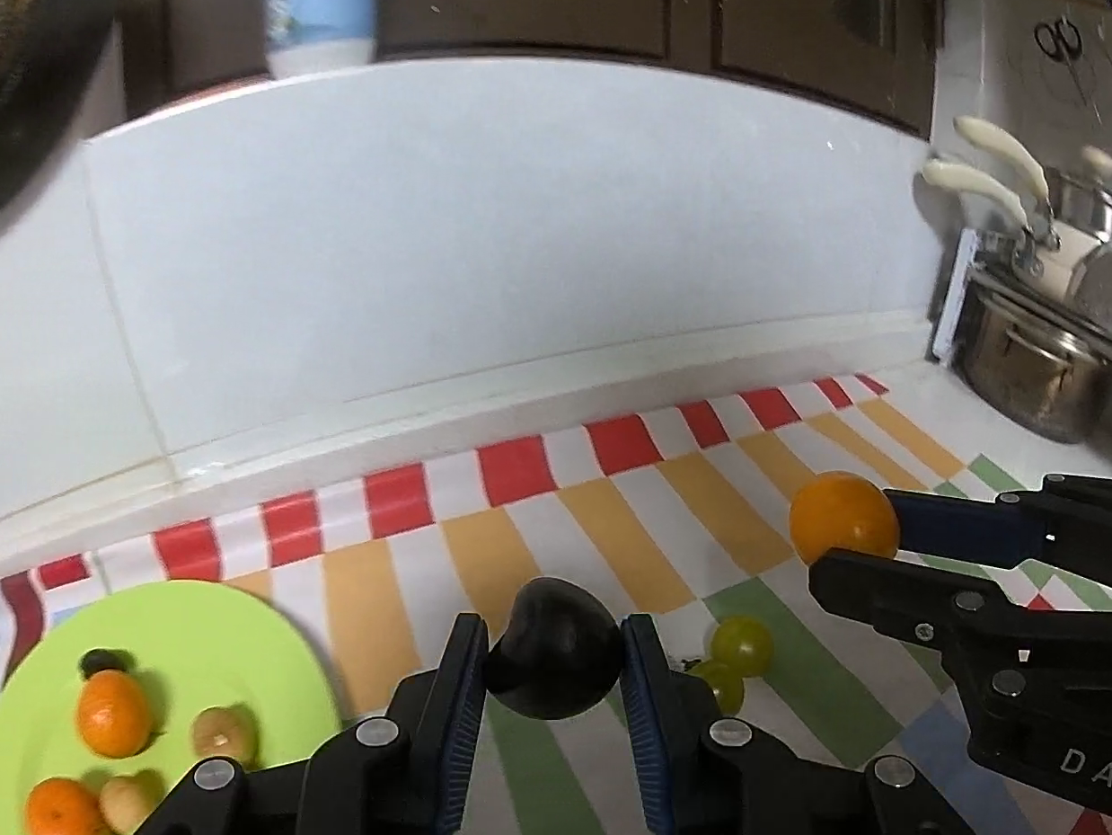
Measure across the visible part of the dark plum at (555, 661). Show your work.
Real size ~ 3.1 cm
Opposite edges: (529, 717), (588, 591)
Size in pixels = sqrt((588 - 529)**2 + (717 - 591)**2) = 139 px
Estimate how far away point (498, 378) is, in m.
0.335
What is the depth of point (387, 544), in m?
0.297
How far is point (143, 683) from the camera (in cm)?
20.7
